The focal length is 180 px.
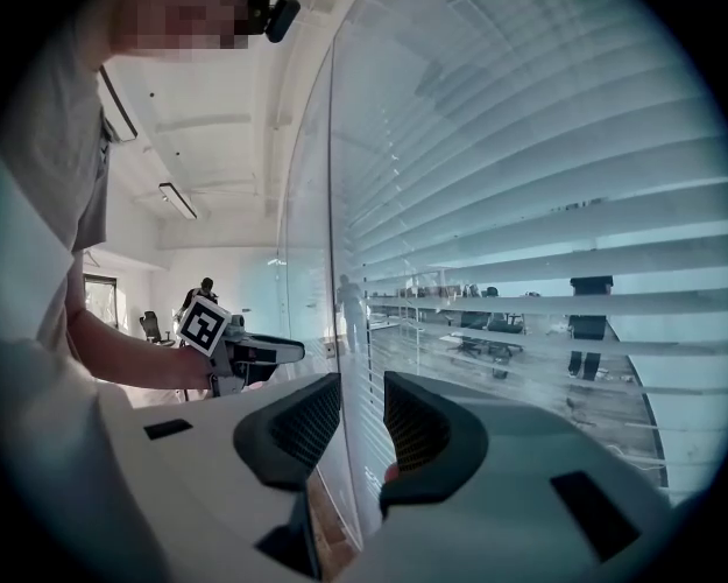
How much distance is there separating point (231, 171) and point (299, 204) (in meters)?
2.978

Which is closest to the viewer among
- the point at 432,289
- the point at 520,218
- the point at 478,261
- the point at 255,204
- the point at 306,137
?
the point at 520,218

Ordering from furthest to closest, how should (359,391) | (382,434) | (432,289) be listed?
(359,391)
(382,434)
(432,289)

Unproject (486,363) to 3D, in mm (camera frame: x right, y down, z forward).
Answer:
(88, 52, 108)

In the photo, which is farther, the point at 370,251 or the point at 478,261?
the point at 370,251

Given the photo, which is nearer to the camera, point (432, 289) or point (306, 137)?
point (432, 289)

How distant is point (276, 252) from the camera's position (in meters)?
4.067

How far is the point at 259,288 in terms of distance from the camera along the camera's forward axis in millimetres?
3801

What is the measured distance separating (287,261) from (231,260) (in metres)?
3.378

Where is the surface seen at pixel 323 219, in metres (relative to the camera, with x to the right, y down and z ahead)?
(-0.081, -0.143, 0.331)

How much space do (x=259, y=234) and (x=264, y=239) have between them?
190 mm

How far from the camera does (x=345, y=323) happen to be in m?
0.313

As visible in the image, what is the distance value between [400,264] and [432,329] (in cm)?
7.8

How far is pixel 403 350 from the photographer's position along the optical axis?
19.2cm

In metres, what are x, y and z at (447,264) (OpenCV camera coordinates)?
(0.069, -0.022, 0.136)

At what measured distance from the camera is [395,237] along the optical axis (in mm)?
192

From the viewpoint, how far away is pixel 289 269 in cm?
117.0

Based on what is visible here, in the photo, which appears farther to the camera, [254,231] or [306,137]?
[254,231]

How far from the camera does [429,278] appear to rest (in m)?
0.156

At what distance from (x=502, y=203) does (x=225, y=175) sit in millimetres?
3945

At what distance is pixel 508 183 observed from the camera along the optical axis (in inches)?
3.28

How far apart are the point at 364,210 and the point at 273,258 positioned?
4430mm

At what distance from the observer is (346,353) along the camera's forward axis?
0.311 meters
